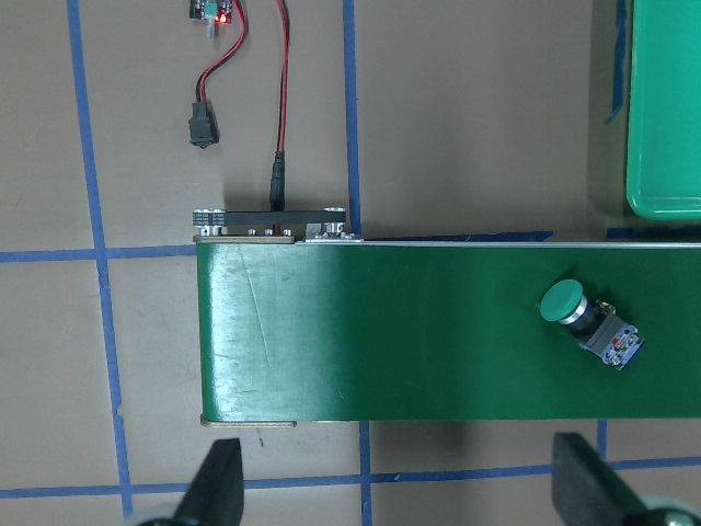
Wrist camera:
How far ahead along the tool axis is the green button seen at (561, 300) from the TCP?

25.2 centimeters.

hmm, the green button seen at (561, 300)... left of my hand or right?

Right.

